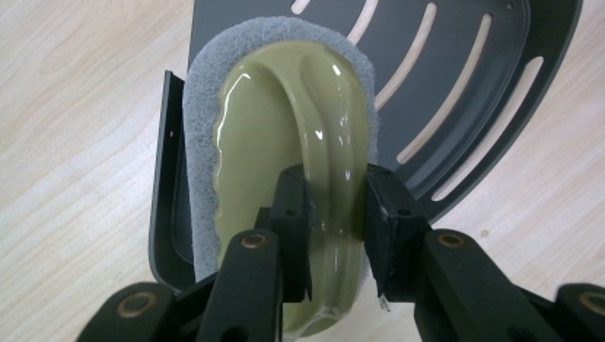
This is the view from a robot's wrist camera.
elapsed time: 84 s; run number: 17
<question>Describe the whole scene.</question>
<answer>A black two-fingered gripper reaches in from the bottom of the view and grips an olive-green scrubber with a grey pad. The scrubber is over a dark grey slotted rack with a curved edge, on a pale wood-grain surface.</answer>
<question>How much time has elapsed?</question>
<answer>84 seconds</answer>
<question>From the camera's point of view, which is nearer: the olive-green scrubber at x=287, y=134 or point x=432, y=252?</question>
<answer>Point x=432, y=252</answer>
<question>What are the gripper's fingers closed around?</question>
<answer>The scrubber's green handle</answer>
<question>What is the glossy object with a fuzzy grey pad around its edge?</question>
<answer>It is a cleaning scrubber with an olive-green plastic handle.</answer>
<question>Using depth, how far is the olive-green scrubber at x=287, y=134 from point x=413, y=64?</question>
<answer>0.15 m</answer>
